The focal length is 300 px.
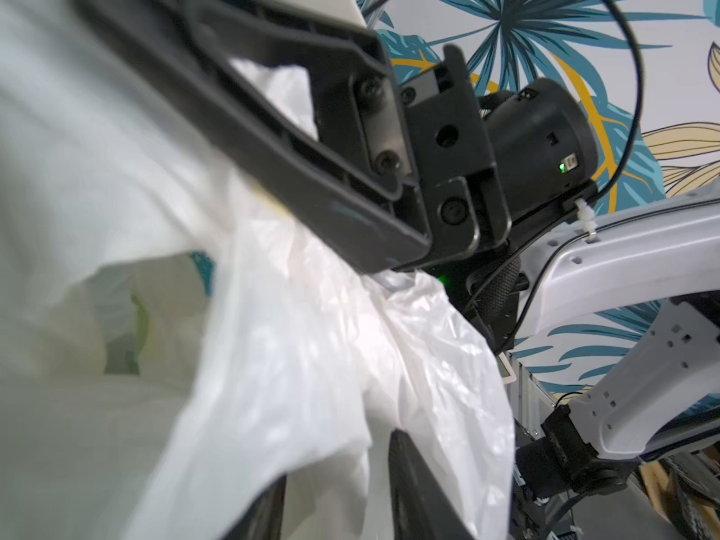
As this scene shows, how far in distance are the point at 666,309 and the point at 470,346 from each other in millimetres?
324

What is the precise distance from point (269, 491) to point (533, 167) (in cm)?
16.4

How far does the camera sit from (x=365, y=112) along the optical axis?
3.23 inches

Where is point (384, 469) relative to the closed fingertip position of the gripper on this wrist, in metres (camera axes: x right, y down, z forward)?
(0.014, 0.007, -0.001)

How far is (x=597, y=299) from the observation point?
20.9 centimetres

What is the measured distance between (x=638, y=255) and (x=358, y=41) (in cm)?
21.5

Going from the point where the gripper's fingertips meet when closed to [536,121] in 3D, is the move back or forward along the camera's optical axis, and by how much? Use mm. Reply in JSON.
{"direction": "forward", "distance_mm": 56}

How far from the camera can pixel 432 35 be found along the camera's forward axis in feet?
2.181

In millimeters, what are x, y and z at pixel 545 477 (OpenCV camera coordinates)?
(255, 269, 440)

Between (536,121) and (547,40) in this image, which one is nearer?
(536,121)

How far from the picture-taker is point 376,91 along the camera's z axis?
8.2 cm

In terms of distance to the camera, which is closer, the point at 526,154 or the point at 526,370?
the point at 526,154

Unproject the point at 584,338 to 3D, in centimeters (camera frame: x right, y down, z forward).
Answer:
(48.2, 13.8, 69.3)

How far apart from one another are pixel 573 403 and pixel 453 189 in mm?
450

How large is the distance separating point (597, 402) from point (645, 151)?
1.467ft

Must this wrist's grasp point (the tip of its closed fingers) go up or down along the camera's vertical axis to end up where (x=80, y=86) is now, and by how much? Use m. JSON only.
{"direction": "up", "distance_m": 0.073}

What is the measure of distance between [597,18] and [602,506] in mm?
793

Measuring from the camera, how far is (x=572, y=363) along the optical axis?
0.718 metres

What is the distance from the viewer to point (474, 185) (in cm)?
9.9

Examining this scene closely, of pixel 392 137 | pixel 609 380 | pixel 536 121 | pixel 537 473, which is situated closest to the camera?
pixel 392 137

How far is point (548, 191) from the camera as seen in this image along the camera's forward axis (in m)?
0.159

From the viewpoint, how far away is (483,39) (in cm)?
62.7

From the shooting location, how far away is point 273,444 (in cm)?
5.5

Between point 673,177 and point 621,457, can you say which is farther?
point 673,177

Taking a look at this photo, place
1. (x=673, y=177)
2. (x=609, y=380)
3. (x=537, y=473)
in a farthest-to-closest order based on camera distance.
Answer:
1. (x=673, y=177)
2. (x=537, y=473)
3. (x=609, y=380)

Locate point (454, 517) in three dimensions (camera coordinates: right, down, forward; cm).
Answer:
(1.9, 4.7, 6.3)

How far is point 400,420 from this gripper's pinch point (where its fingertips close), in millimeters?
21
